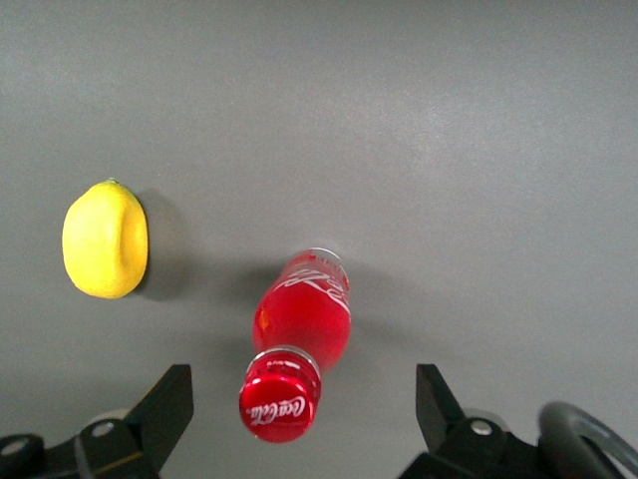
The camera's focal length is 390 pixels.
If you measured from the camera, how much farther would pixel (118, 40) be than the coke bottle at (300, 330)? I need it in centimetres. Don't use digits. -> Thirteen centimetres.
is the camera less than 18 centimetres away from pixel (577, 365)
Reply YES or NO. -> NO.
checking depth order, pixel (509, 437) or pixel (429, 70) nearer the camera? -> Pixel (509, 437).
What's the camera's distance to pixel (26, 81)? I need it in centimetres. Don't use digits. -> Twenty-nine centimetres.
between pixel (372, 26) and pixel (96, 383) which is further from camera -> Pixel (96, 383).
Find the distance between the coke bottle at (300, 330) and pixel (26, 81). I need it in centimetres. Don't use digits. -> Thirty centimetres.
